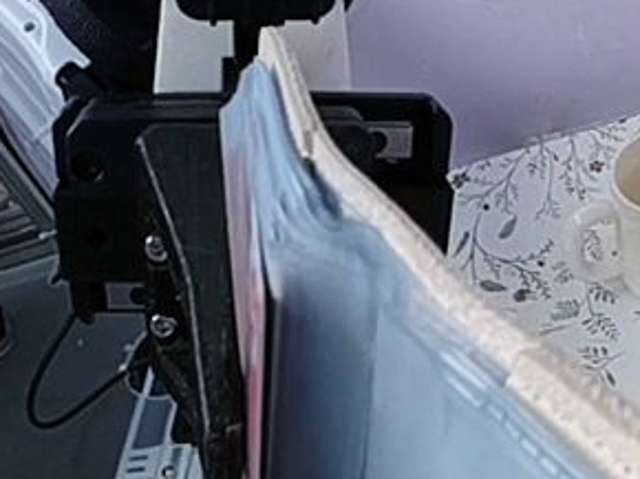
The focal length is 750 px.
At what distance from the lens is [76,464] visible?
0.588m

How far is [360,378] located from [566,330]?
459mm

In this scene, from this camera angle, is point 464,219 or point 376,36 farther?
point 376,36

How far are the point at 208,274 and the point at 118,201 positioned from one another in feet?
0.166

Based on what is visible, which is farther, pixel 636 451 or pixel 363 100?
pixel 363 100

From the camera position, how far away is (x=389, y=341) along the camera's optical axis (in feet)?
0.230

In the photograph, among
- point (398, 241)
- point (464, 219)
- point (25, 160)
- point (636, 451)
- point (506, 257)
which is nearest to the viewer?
point (636, 451)

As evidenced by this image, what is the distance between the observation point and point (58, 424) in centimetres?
63.2

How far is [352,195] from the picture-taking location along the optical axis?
0.078 metres

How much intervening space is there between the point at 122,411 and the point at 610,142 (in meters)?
0.475

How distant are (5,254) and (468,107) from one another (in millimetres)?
606

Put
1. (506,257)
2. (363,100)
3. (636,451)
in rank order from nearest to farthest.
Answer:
(636,451) < (363,100) < (506,257)

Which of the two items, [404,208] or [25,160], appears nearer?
[404,208]

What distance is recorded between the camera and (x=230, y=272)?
0.450 ft

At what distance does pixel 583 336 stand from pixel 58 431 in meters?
0.443

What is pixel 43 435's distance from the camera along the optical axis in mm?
628

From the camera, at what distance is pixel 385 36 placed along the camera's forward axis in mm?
665

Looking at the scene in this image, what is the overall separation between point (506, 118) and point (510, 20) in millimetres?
103

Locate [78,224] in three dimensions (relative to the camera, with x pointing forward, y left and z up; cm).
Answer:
(18.2, 6.0, 0.4)

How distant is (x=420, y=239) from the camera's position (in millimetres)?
71

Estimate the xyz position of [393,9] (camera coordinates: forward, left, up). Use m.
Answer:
(0.646, -0.068, 0.202)

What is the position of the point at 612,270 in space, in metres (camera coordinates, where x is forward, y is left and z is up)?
(0.513, -0.209, -0.024)

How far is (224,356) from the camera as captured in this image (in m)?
0.126
